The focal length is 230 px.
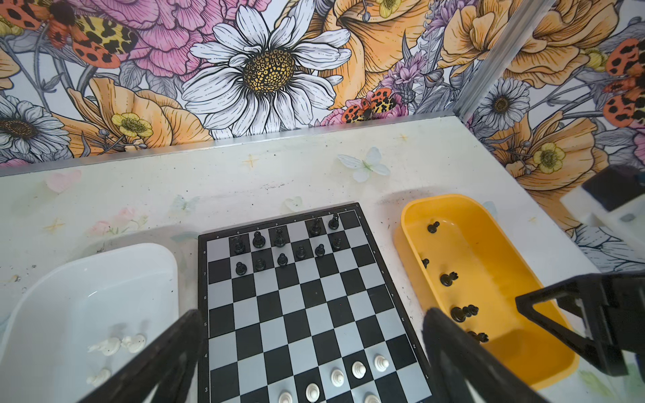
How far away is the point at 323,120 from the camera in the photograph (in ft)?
1.922

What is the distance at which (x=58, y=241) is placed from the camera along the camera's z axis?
35.7cm

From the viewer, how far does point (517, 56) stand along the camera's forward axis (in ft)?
1.791

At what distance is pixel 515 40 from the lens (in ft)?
1.741

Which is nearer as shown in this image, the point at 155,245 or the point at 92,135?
the point at 155,245

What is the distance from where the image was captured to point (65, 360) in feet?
0.903

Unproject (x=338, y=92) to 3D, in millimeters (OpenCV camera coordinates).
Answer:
(56, -224, 534)

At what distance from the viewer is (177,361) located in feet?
0.260

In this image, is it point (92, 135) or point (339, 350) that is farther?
point (92, 135)

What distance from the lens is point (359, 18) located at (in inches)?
16.70

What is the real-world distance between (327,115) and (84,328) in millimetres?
561

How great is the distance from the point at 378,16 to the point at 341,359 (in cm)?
53.8

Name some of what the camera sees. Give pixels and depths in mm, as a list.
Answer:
- white tray (87, 279): 300 mm

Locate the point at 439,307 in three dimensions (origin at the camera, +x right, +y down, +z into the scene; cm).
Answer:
(16.0, 13.6, 29.1)

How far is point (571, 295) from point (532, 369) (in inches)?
6.10

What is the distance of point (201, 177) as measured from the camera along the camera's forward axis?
1.481 ft

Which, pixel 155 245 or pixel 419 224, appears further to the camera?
pixel 419 224

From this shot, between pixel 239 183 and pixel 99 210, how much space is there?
234 mm
